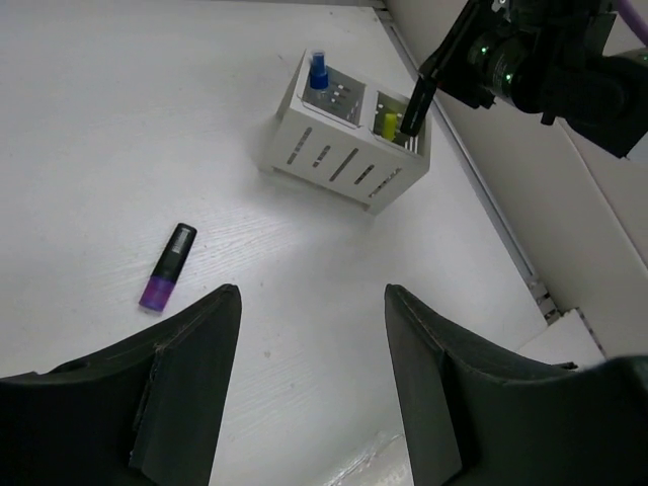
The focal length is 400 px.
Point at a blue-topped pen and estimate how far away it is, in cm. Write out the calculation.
Location: (319, 71)
Opposite edges: (319, 52), (319, 89)
Apparent size = 89 − 52 = 37 px
Physical size ≈ 4.1 cm
Distance = focal length × physical size / apparent size = 400 × 4.1 / 37 = 44.3 cm
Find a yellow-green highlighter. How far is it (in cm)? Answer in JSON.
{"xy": [386, 123], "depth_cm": 51.8}
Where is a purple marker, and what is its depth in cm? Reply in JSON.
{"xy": [168, 265], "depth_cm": 43.3}
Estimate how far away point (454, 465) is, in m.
0.07
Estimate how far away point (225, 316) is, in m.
0.13
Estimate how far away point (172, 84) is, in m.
0.54
